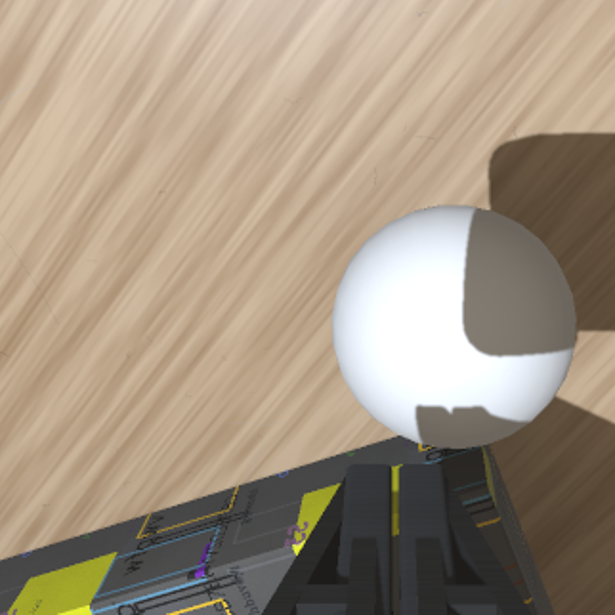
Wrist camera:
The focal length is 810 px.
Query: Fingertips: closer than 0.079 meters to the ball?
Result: Yes.
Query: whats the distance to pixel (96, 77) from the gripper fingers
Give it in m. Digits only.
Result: 0.138
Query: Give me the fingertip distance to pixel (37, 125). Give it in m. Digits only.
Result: 0.145
